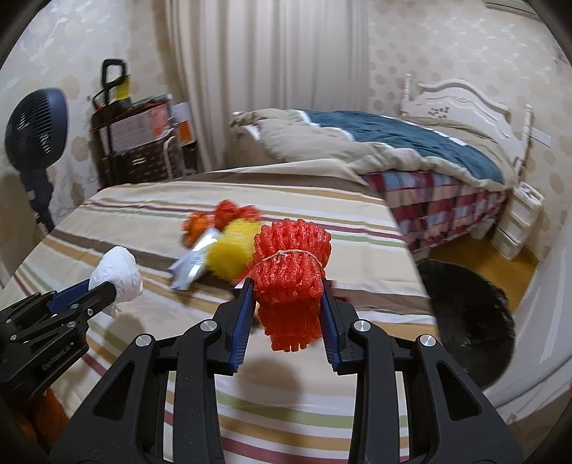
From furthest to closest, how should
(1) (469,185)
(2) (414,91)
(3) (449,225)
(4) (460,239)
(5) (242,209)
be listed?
(2) (414,91)
(4) (460,239)
(3) (449,225)
(1) (469,185)
(5) (242,209)

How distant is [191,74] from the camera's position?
1.43m

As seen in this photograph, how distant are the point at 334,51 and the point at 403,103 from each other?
1.05 metres

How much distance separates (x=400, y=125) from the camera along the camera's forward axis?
1365mm

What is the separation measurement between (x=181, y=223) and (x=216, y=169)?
1.84 metres

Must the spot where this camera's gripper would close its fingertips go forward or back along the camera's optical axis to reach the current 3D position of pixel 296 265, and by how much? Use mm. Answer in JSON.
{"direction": "back", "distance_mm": 19}

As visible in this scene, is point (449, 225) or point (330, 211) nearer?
point (330, 211)

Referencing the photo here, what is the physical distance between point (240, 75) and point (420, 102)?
6.433 ft

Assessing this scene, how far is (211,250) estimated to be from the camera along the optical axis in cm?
23.1

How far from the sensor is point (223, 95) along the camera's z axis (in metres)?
1.66

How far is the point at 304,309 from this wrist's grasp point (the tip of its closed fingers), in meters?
0.03

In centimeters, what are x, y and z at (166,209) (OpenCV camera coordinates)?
(-23.5, -4.1, 38.5)

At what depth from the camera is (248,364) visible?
16.6 cm

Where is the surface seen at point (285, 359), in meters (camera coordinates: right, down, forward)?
(-0.001, 0.115, 0.171)

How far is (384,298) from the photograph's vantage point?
0.22 m

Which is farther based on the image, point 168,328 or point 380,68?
point 380,68

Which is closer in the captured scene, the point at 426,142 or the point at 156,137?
the point at 426,142

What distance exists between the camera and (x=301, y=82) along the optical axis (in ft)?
5.95

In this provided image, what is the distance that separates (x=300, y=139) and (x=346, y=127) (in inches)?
16.60

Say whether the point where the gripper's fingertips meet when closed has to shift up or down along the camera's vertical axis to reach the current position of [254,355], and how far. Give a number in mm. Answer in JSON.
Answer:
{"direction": "down", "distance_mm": 76}

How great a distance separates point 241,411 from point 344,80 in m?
2.64

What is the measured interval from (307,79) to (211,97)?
3.114ft

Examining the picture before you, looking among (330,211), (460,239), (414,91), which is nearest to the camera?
(330,211)

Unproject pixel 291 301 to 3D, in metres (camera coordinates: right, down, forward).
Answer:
(0.003, 0.034, 0.103)

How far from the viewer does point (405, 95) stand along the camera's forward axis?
2.00 m

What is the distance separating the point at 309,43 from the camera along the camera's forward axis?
1583 millimetres

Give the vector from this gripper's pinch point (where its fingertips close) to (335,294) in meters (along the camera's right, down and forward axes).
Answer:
(0.052, 0.033, 0.101)
